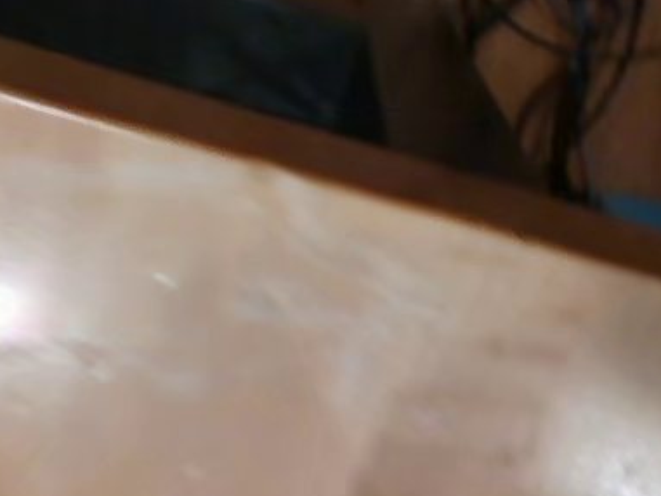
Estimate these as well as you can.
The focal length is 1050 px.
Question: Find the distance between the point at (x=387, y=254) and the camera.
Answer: approx. 283 millimeters

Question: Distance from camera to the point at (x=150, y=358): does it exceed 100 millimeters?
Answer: yes

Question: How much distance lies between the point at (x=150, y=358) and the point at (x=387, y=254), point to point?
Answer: approx. 73 millimeters

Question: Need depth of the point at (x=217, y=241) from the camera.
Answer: approx. 287 millimeters

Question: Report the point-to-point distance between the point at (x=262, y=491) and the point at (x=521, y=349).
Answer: approx. 84 millimeters

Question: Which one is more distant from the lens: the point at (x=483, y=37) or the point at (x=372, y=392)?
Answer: the point at (x=483, y=37)

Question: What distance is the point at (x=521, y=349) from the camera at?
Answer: approx. 290 millimeters

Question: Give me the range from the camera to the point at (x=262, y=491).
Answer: approx. 308 millimeters

